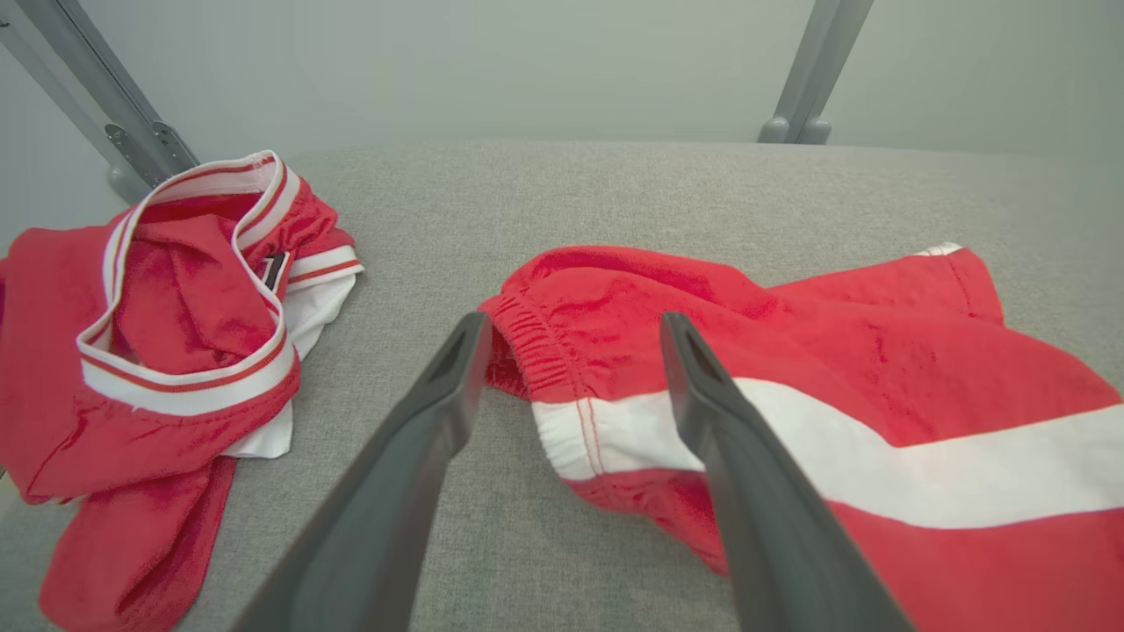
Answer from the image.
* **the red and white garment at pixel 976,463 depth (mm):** 158
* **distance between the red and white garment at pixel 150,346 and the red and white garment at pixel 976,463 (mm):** 345
